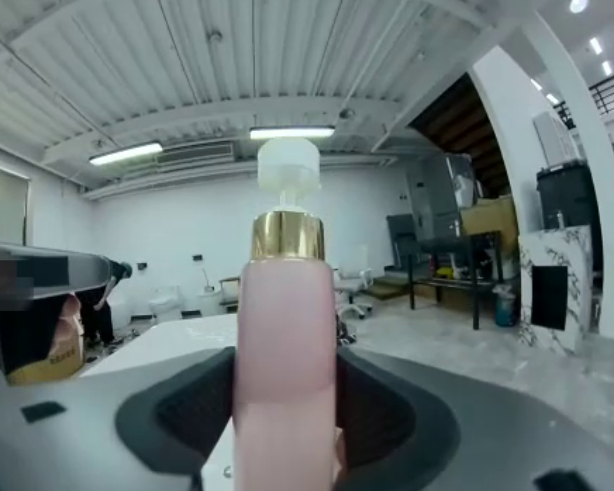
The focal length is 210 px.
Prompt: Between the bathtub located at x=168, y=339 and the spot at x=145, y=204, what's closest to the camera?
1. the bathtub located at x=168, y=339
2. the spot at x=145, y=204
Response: 1

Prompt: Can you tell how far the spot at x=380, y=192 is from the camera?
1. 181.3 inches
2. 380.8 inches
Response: 1

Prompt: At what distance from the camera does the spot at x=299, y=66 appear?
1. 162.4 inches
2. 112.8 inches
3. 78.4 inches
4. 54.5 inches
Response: 3

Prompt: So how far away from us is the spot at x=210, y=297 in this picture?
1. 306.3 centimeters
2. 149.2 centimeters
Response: 1

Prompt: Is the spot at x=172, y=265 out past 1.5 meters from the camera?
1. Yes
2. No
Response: 1

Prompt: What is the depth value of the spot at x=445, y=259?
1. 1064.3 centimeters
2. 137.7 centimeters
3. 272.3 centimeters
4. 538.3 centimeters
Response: 3

